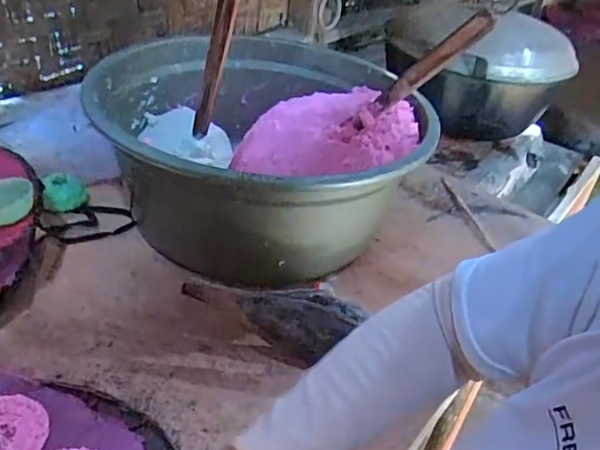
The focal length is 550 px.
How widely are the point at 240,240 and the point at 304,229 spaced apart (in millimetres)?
71

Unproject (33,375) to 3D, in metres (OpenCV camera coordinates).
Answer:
(-0.243, 0.137, 0.495)

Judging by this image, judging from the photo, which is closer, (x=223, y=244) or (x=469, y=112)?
(x=223, y=244)

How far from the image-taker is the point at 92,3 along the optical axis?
1.03 m

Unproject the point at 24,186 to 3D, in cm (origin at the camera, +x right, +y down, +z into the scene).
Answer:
(-28.1, -3.9, 56.4)

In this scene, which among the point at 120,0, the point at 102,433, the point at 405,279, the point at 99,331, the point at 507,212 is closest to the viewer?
the point at 102,433

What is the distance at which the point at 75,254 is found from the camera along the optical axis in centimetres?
64.8

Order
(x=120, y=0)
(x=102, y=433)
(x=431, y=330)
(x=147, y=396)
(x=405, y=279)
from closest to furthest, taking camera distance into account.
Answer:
(x=431, y=330), (x=102, y=433), (x=147, y=396), (x=405, y=279), (x=120, y=0)

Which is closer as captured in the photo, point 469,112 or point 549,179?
point 469,112

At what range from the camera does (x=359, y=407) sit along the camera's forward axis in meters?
0.36

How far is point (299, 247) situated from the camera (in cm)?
60.4

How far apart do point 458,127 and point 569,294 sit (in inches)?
39.96

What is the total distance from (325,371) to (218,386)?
188mm

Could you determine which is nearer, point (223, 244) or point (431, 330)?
point (431, 330)

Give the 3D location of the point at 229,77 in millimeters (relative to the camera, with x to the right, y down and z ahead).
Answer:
(-109, -228, 859)

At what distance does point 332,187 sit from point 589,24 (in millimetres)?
2093

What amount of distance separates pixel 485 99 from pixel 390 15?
1.977 feet

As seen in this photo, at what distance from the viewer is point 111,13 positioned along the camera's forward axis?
1071mm

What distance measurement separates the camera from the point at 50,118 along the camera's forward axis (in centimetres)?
90.3

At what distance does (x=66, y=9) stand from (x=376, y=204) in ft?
2.35

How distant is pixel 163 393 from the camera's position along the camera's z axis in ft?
1.66

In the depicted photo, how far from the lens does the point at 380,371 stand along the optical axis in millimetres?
373

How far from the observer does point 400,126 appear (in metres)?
0.66
